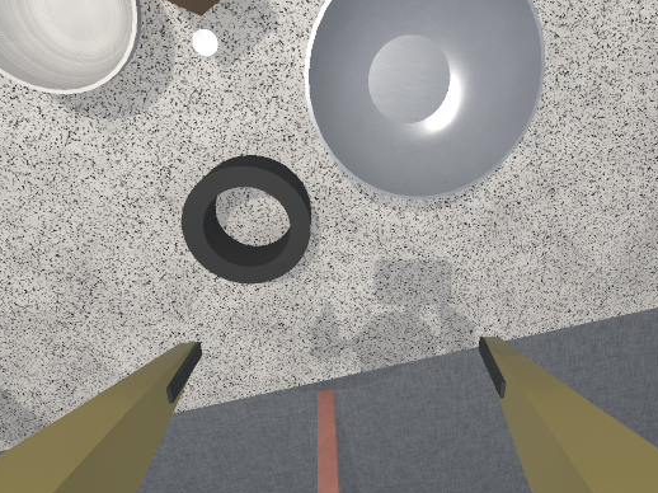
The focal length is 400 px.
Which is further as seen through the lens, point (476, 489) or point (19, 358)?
point (476, 489)

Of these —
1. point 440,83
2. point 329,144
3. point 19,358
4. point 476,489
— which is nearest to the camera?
point 329,144

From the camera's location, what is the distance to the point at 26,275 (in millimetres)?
432

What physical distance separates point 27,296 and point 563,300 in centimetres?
58.8

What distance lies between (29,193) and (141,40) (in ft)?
0.59

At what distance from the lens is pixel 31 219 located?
0.41 meters

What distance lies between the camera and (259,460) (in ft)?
6.15

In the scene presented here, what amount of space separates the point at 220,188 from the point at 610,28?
0.38 m

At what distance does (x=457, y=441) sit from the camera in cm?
187.9

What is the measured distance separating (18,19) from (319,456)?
1.45 m

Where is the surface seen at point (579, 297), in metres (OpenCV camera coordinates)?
(0.301, 0.061, 0.463)

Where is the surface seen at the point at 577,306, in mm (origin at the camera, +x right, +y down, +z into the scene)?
(300, 72, 468)

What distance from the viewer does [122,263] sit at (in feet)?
1.41

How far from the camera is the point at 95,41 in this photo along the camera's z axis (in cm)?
34.4

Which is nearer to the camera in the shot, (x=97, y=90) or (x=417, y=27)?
(x=417, y=27)

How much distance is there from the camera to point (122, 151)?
385 mm

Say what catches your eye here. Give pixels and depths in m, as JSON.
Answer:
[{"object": "coin", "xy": [205, 42], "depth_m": 0.347}, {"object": "bowl", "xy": [424, 67], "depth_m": 0.355}]

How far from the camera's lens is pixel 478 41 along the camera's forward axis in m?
0.33
